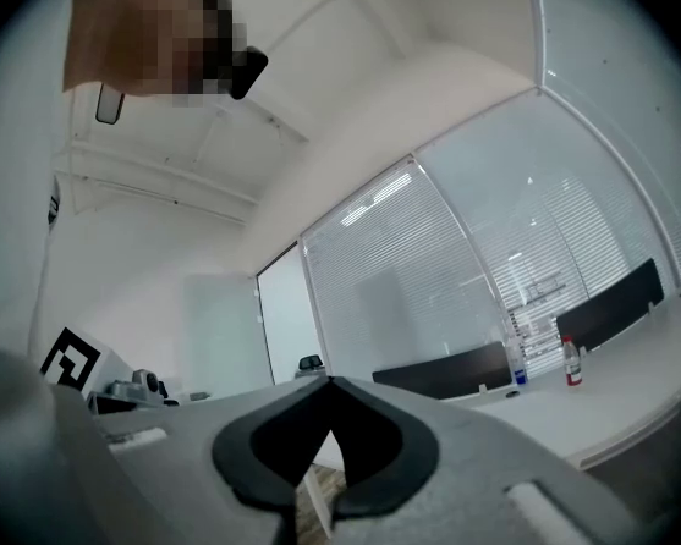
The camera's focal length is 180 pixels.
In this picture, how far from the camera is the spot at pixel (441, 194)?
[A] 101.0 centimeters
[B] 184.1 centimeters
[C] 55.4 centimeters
[A] 101.0 centimeters

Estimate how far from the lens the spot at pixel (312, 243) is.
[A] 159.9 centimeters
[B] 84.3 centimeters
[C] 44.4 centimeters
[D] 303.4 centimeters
[A] 159.9 centimeters

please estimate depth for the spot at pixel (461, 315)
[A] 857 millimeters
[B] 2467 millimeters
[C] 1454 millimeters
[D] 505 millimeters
[A] 857 millimeters

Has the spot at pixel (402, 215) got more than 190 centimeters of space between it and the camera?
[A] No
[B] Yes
[A] No

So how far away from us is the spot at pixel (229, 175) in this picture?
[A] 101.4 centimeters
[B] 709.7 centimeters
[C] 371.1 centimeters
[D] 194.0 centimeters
[D] 194.0 centimeters

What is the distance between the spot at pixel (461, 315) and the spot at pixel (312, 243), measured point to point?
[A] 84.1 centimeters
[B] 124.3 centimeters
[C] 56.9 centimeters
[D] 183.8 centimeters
[B] 124.3 centimeters

